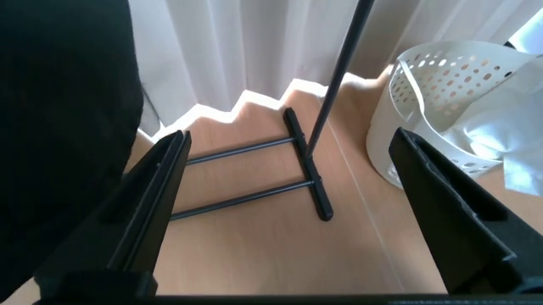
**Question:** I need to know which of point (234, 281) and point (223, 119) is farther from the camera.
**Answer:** point (223, 119)

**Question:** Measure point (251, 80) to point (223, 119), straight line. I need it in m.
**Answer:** 0.175 m

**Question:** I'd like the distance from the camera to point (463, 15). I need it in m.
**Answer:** 0.959 m

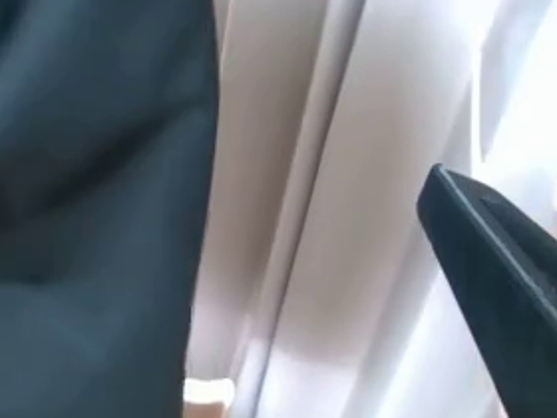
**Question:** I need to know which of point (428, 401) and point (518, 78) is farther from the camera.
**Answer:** point (428, 401)

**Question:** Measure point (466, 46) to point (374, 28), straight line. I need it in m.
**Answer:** 0.102 m

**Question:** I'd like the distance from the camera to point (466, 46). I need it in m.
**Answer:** 0.747 m

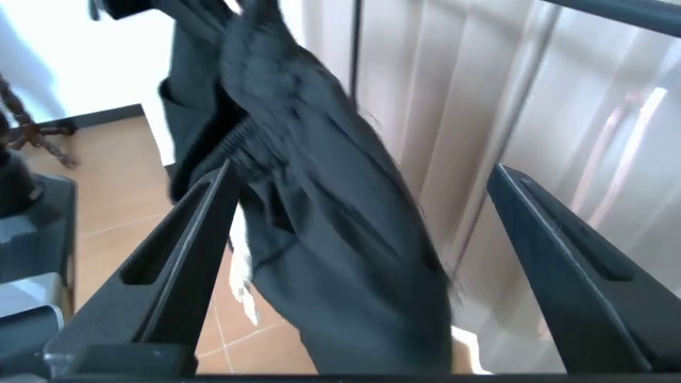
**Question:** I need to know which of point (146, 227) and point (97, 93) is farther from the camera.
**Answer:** point (97, 93)

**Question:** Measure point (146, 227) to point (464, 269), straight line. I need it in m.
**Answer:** 1.363 m

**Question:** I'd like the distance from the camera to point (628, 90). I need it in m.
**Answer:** 0.566 m

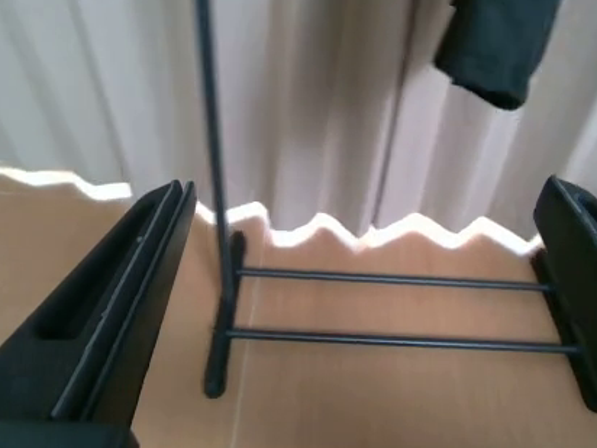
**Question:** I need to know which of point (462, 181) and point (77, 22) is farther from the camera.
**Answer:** point (462, 181)

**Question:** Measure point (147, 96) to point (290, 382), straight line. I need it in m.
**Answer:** 0.692 m

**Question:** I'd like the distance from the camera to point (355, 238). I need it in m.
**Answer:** 1.260 m

